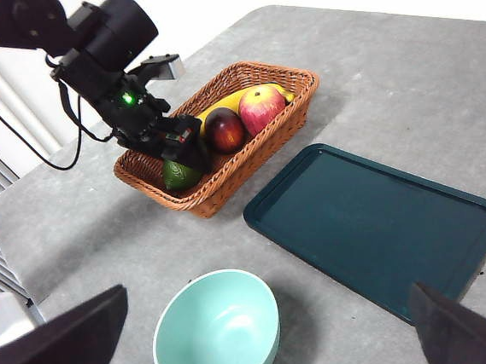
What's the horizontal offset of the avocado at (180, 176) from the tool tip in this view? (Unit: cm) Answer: Maybe 12 centimeters left.
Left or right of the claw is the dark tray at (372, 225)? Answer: Pretty sure it's right.
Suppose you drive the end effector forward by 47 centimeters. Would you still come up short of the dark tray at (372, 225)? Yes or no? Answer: No
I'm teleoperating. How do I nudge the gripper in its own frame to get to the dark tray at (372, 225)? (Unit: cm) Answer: The gripper should go 12 centimeters right, 11 centimeters down and 29 centimeters forward.
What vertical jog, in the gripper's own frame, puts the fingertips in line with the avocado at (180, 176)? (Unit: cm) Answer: The up/down move of the end effector in its own frame that lines it up with the avocado at (180, 176) is 9 centimeters down.
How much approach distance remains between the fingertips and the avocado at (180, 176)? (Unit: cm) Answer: Around 40 centimeters forward.
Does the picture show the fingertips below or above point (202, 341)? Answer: In the picture, the fingertips are above point (202, 341).
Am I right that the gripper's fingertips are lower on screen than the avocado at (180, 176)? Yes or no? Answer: Yes.
